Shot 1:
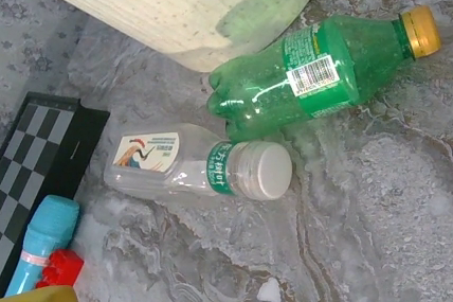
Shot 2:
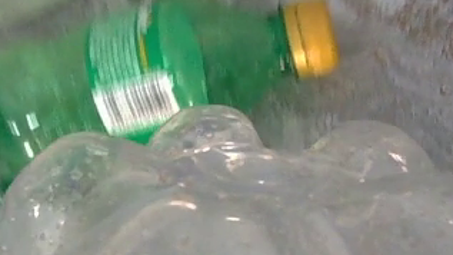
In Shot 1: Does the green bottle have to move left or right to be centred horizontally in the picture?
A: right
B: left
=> B
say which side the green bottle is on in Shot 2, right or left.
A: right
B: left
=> B
